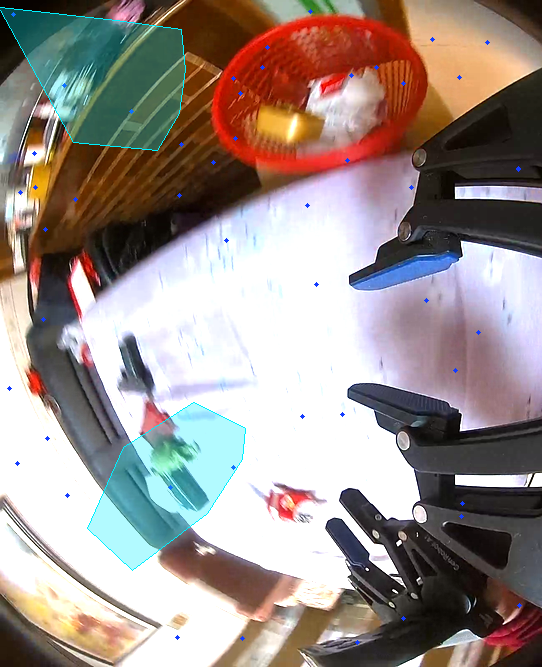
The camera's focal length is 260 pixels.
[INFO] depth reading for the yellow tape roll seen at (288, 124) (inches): 7.4
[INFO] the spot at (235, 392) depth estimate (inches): 13.2
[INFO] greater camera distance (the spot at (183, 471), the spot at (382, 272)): spot at (183, 471)
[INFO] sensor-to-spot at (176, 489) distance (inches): 18.4
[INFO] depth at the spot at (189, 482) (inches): 19.2
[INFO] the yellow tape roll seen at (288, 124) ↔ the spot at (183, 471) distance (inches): 25.2
